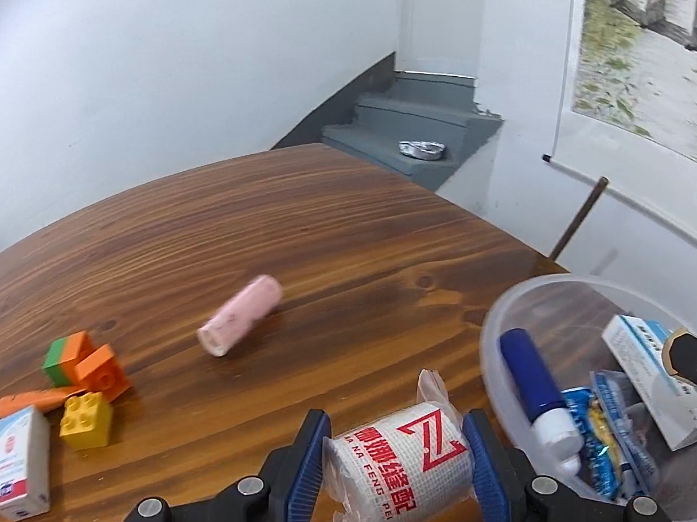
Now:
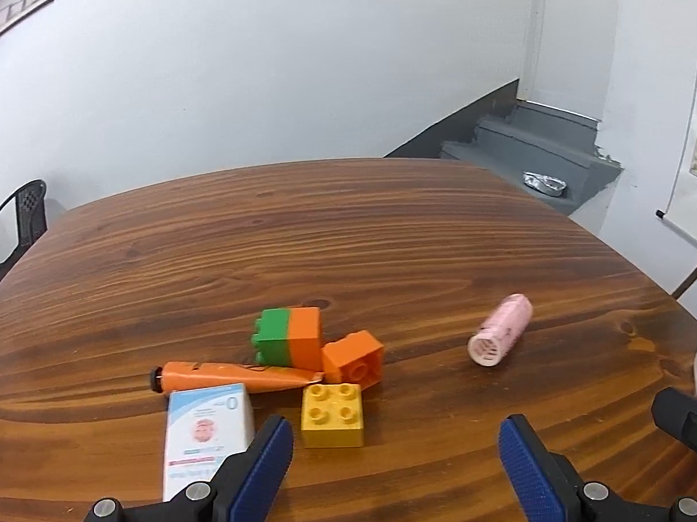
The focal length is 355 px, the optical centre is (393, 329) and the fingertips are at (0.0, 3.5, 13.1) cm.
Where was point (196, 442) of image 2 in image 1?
[6, 453]
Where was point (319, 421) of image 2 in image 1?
[69, 427]
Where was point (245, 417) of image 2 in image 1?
[32, 431]
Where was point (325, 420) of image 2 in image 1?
[72, 425]
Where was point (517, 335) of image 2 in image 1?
[254, 318]
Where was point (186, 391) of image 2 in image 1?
[5, 418]
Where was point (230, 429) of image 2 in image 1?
[22, 441]
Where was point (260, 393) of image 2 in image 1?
[50, 411]
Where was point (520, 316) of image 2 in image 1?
[256, 298]
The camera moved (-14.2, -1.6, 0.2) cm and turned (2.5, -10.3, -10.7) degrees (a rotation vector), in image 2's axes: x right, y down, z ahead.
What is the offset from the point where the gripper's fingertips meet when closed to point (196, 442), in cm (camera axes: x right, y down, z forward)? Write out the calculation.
Same point in image 1: (6, 453)
Lens distortion: too large to triangulate
Depth: about 14.9 cm
Right of the camera: about -9.7 cm
Down from the camera: about 5.6 cm
Offset = (right, down, depth) - fingertips = (-9.7, 5.6, 14.9) - (0.0, 3.5, 13.1) = (-9.7, 2.1, 1.8) cm
If I closed now, would that point be between the fingertips? no
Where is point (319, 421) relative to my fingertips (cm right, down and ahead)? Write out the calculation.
Same point in image 1: (69, 427)
Lens distortion: too large to triangulate
Depth: about 17.4 cm
Right of the camera: about -3.8 cm
Down from the camera: about 4.7 cm
Offset = (right, down, depth) - fingertips = (-3.8, 4.7, 17.4) - (0.0, 3.5, 13.1) = (-3.8, 1.2, 4.3) cm
If I closed now, would that point be between the fingertips? no
